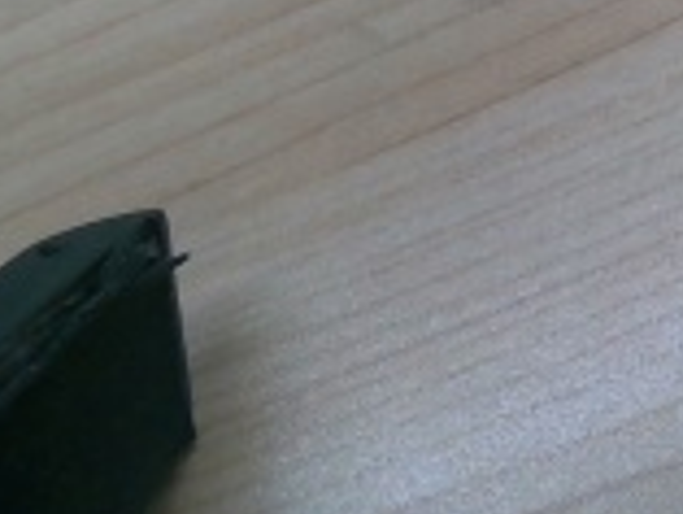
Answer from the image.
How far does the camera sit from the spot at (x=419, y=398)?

9.9 centimeters

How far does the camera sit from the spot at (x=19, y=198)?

11.8 centimeters

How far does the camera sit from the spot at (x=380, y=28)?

11.8 centimeters

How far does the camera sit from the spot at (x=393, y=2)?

11.9 centimeters

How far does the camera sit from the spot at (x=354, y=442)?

9.9 centimeters

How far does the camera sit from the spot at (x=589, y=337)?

9.8 centimeters

